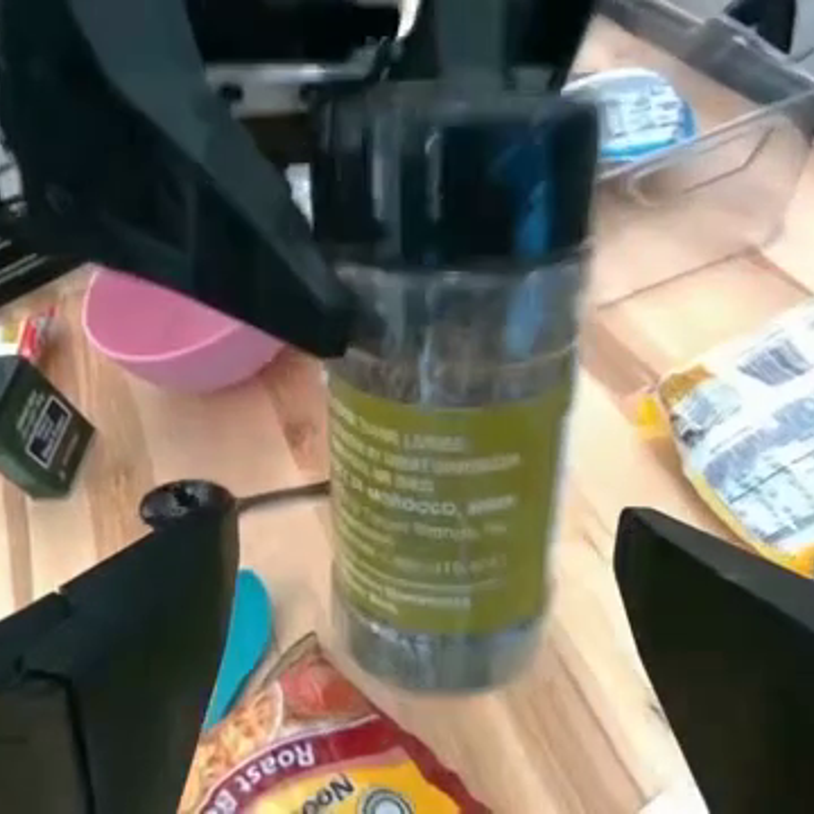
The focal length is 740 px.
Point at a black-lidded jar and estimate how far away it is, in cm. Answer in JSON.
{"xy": [448, 172], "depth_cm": 9.5}
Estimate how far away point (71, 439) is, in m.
0.487
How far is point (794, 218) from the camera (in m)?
0.447
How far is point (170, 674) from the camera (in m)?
0.080
